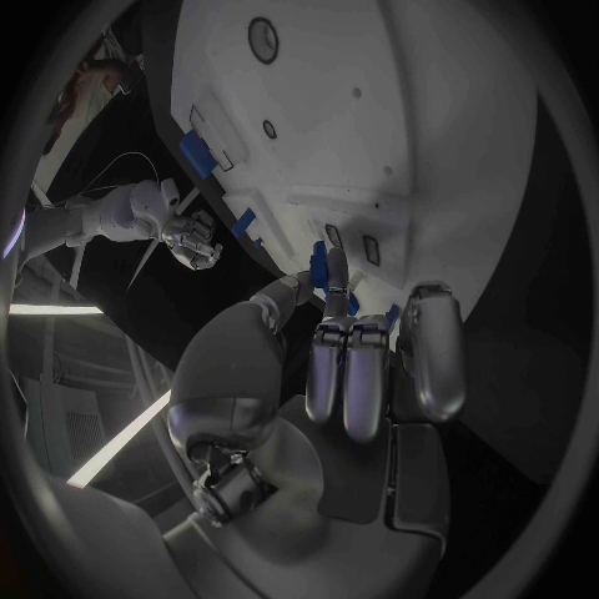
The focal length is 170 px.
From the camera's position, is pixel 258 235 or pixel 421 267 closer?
pixel 421 267

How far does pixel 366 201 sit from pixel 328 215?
3.3cm

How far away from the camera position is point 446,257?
0.077 metres

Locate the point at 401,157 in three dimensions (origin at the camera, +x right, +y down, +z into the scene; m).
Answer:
(0.042, -0.049, 0.055)

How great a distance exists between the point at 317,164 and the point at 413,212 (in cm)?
6.2

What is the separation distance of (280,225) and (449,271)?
8.06 inches

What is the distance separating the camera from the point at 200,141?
171mm

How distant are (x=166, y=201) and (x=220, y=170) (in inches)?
6.43

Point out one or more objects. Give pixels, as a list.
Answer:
- small blue peg (320, 265)

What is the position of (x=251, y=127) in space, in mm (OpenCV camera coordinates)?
(-45, -122, 116)

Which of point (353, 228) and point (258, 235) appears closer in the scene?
point (353, 228)

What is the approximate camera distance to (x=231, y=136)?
0.130m

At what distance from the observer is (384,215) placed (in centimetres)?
9.1

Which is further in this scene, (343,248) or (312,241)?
(312,241)

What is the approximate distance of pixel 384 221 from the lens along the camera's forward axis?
0.090 meters

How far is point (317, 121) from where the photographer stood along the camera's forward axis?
0.228 ft

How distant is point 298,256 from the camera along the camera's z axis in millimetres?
266

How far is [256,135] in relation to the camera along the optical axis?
12.0 centimetres
